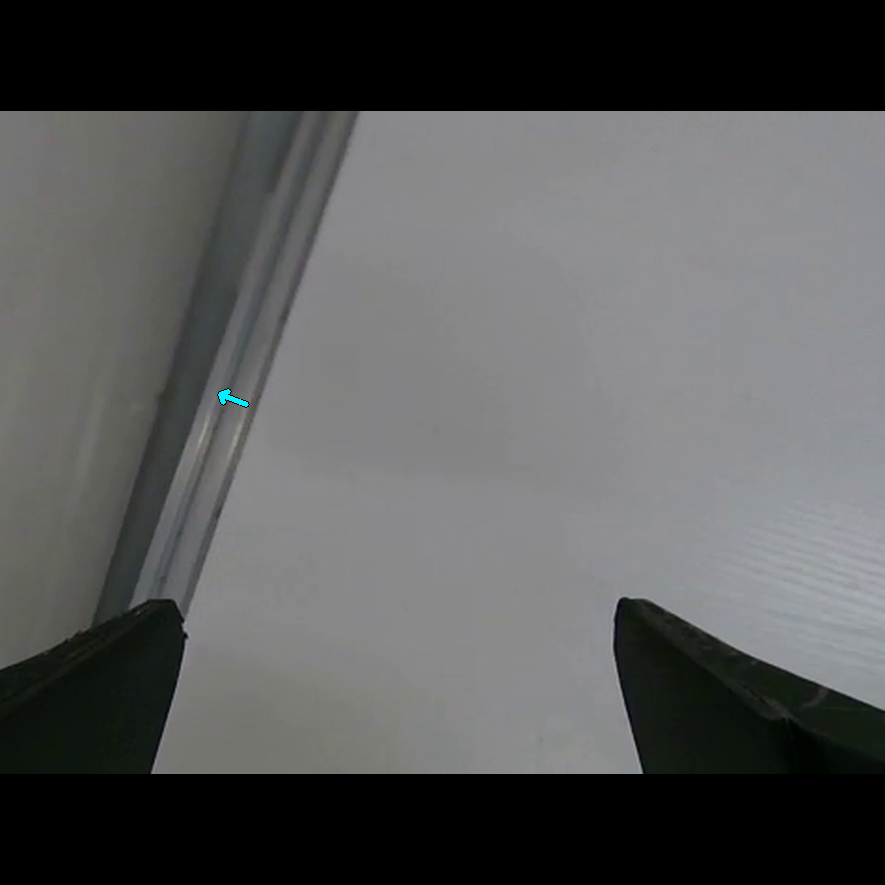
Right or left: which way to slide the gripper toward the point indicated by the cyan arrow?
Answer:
left
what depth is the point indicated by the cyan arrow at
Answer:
~44.7 centimetres
